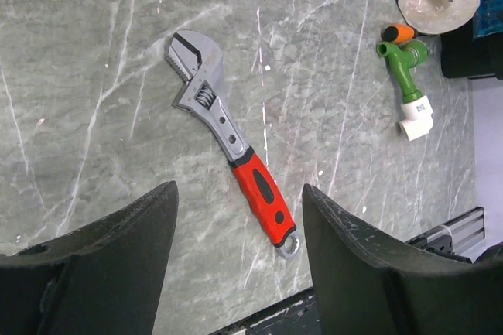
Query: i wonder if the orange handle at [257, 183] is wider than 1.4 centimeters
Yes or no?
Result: yes
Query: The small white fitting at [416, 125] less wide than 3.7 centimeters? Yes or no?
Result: no
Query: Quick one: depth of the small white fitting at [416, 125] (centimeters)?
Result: 49 centimeters
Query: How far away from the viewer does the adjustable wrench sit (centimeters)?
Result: 29 centimeters
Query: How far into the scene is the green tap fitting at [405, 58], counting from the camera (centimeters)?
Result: 49 centimeters
